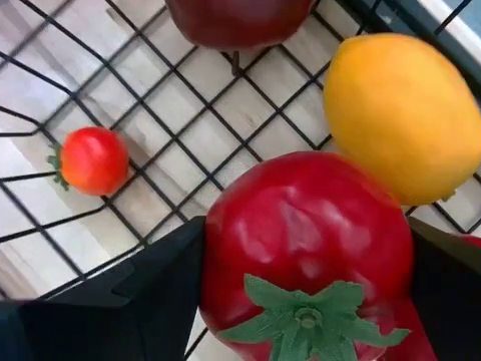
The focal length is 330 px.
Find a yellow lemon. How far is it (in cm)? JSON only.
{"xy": [407, 110], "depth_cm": 11.9}
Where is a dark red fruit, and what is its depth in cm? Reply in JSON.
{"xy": [235, 18], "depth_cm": 12.6}
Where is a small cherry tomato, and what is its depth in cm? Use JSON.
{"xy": [92, 159], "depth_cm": 14.8}
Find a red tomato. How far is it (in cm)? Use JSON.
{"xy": [305, 250], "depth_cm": 7.9}
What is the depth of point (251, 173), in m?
0.094
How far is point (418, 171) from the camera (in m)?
0.122
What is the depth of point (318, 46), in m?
0.176
